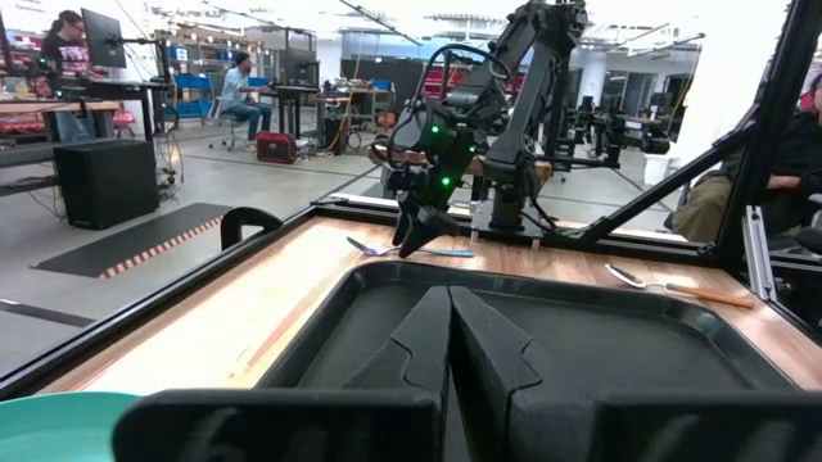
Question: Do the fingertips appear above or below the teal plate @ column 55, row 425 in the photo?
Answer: Above.

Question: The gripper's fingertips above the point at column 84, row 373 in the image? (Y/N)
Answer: Y.

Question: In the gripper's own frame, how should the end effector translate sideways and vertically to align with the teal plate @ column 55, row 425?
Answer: Left 25.1 cm / down 16.0 cm.

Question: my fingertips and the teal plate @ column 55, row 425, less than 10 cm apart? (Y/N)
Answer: N.

